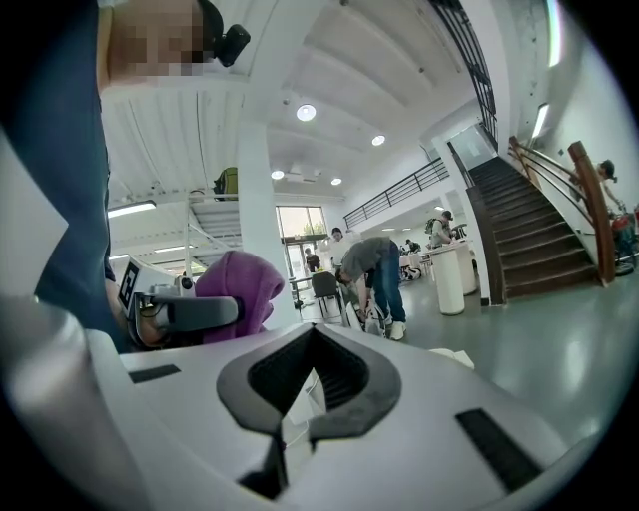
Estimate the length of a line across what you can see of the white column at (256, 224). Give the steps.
Physical size ~ 25.6 cm
Edge pixels: (241, 228), (277, 221)
Size in the image = sqrt((277 - 241)**2 + (228 - 221)**2) = 37 px
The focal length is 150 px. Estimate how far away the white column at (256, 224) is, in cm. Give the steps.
Depth = focal length * physical size / size in the image = 150 * 25.6 / 37 = 103.8 cm
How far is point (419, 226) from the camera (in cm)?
619.9
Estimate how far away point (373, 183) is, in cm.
654.4
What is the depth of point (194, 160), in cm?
151.7
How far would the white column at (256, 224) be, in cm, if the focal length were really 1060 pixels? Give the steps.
Depth = focal length * physical size / size in the image = 1060 * 25.6 / 37 = 733.4 cm
